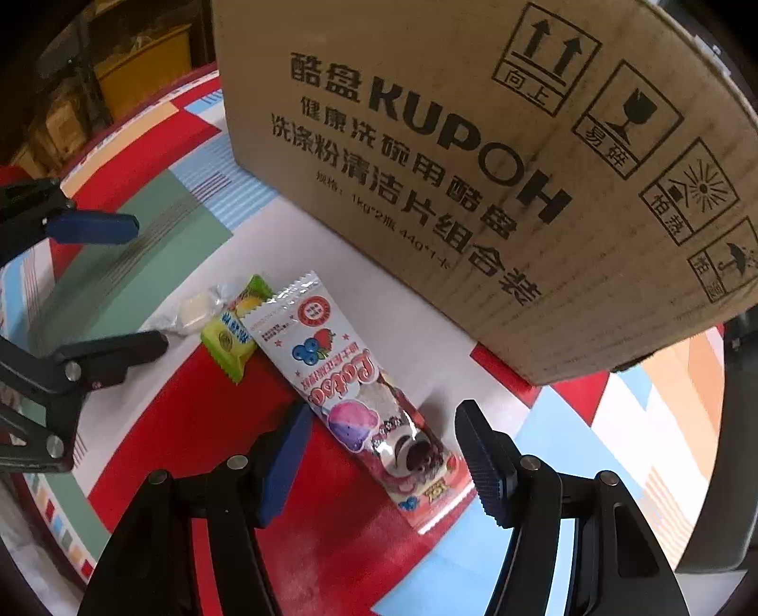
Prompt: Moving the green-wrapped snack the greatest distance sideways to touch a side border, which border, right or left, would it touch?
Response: right

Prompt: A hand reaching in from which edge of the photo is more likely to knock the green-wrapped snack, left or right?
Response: left

